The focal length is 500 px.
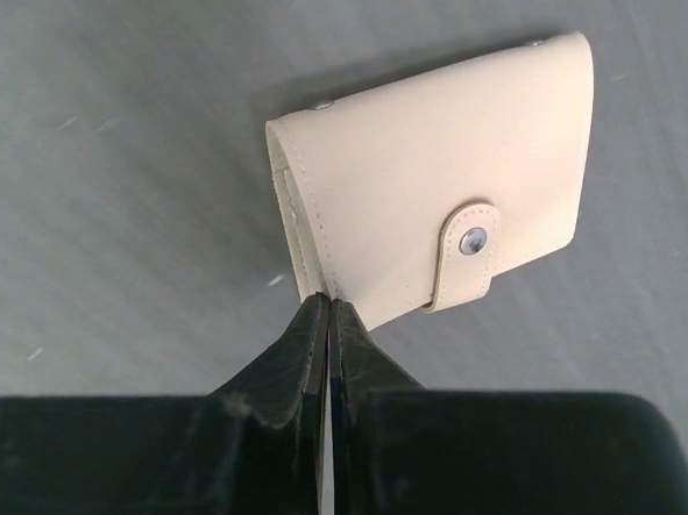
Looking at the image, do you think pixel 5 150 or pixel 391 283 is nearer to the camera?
pixel 5 150

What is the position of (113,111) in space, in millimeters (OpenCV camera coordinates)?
(-62, -39, 133)

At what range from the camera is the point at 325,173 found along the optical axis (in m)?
0.146

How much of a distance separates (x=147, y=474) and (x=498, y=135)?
15.1 centimetres

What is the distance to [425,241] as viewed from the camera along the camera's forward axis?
6.52 inches

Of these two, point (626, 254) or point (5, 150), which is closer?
point (5, 150)

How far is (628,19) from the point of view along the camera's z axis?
0.568ft

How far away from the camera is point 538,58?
0.511 ft

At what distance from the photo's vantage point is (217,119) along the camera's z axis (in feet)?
0.468

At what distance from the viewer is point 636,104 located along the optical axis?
0.623 feet

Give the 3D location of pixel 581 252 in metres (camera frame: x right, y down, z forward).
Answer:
(0.101, -0.002, 0.214)

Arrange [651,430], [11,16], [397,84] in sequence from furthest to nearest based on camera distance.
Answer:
[397,84] → [11,16] → [651,430]

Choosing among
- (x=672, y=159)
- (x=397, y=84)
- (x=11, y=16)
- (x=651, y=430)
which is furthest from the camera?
(x=672, y=159)

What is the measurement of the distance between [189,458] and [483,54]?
161mm

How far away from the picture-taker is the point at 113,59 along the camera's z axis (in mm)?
128

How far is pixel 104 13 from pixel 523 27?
124 millimetres

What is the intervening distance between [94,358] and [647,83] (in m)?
0.220

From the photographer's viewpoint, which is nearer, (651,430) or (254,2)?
(651,430)

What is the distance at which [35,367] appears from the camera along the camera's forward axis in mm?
157

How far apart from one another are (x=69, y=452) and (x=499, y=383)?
0.225 m

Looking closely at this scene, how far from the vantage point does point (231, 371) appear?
7.15 inches

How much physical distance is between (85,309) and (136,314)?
0.015 meters

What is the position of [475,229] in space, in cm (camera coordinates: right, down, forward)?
(4.4, -0.9, 16.7)
